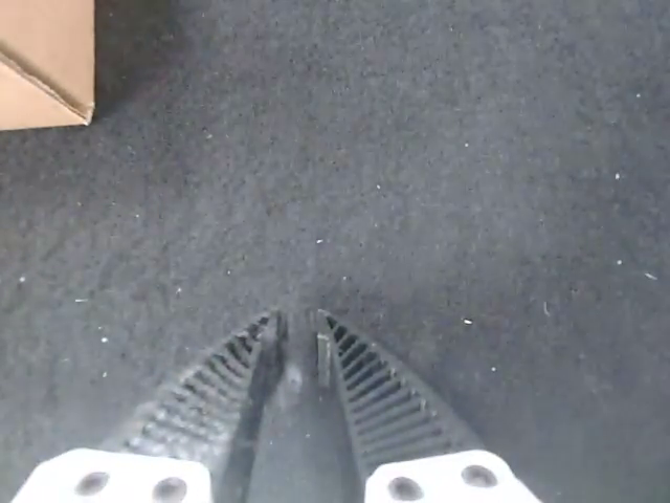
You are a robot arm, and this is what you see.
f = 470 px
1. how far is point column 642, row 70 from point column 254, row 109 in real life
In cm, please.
approximately 12.4 cm
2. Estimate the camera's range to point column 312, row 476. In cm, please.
approximately 13.1 cm
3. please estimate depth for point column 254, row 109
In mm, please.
approximately 156 mm
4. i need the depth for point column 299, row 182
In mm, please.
approximately 153 mm
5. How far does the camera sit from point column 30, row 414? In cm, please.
approximately 15.0 cm
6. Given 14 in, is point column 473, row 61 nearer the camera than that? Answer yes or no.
yes
